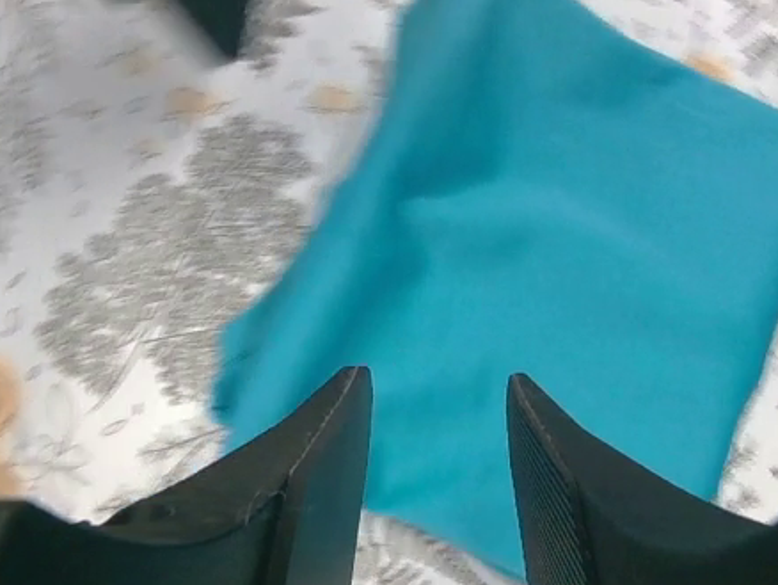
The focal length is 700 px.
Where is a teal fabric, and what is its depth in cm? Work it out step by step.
Position in the image: (569, 210)
Opposite edges: (408, 520), (669, 59)
Size in the image = √((669 - 408)² + (520 - 59)²) = 530 px
True size ≈ 21.5 cm
Distance = focal length × true size / size in the image = 700 × 21.5 / 530 = 28.4 cm
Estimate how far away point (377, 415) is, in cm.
26.0
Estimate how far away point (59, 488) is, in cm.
26.5
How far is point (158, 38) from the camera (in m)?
0.29
